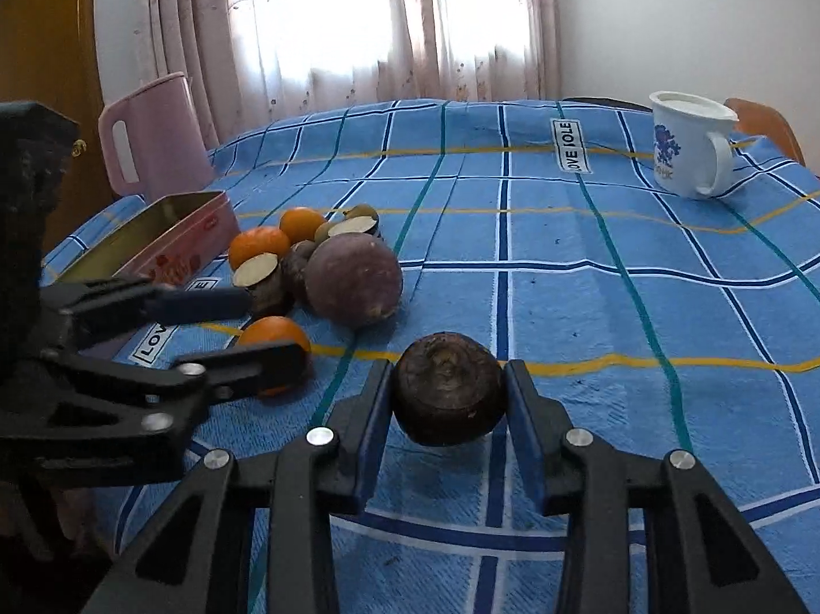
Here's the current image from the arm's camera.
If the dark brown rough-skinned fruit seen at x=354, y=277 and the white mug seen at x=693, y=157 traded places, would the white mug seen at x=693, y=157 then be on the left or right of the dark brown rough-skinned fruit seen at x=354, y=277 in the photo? left
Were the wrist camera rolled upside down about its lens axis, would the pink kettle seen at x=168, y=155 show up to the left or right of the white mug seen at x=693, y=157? right
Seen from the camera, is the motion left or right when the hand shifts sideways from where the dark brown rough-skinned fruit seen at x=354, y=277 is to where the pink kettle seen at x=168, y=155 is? left
